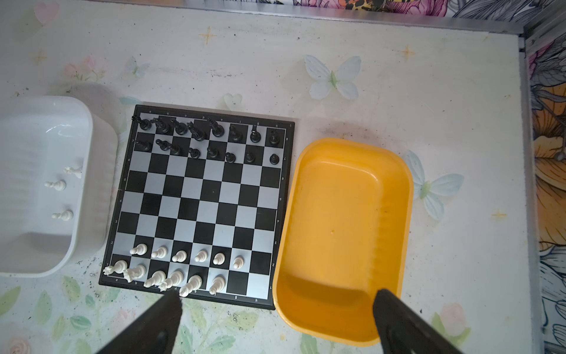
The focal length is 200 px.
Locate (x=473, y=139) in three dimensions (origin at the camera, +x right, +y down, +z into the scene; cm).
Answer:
(34.4, -7.8, 34.7)

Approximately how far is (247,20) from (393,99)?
1.025 feet

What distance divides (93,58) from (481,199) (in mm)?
742

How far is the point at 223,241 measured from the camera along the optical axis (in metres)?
0.317

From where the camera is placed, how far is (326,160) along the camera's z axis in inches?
13.28

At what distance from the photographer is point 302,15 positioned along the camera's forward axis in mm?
389

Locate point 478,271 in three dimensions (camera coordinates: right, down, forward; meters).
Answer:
(0.324, 0.127, 0.320)

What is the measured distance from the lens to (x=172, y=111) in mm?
348

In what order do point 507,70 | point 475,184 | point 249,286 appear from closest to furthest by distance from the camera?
point 249,286 < point 475,184 < point 507,70

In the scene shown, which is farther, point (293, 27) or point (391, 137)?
point (293, 27)

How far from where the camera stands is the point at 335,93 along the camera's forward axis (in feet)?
1.191

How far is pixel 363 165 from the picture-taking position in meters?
0.331

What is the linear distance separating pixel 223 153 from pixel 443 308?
42.5cm

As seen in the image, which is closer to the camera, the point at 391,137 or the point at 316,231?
the point at 316,231

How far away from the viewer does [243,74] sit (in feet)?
1.219

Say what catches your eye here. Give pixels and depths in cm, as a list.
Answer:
- floral mat (214, 331): 31.6 cm

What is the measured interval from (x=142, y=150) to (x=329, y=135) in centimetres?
32.4

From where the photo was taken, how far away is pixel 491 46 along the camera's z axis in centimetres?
36.9
